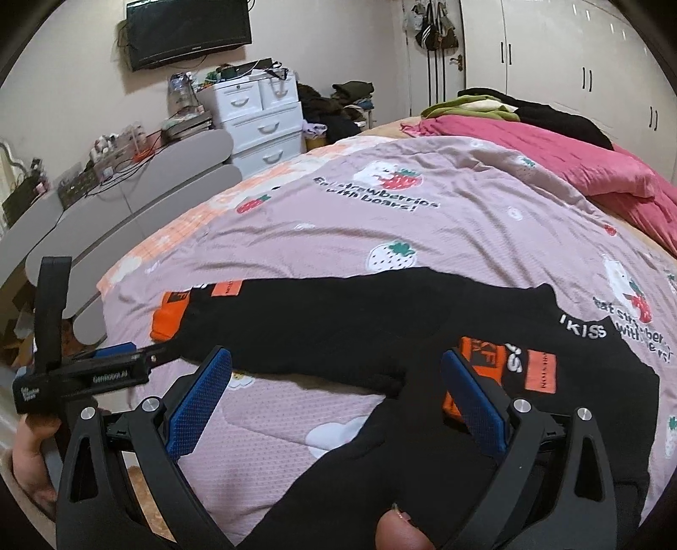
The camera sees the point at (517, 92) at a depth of 142 centimeters.
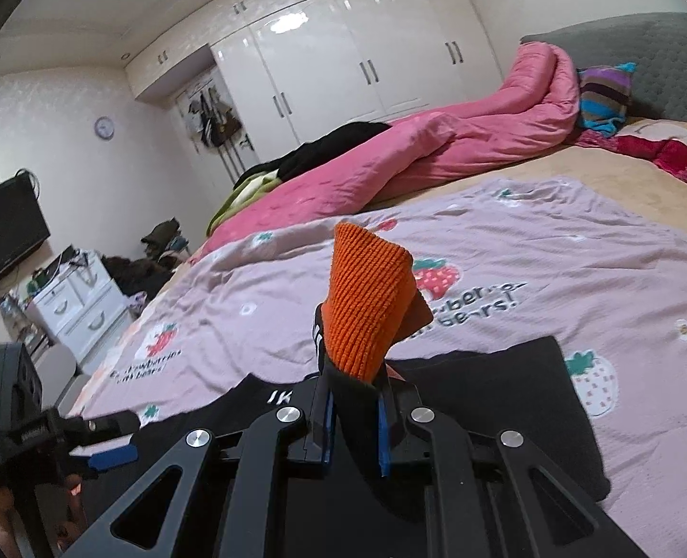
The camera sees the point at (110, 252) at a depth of 168 centimeters.
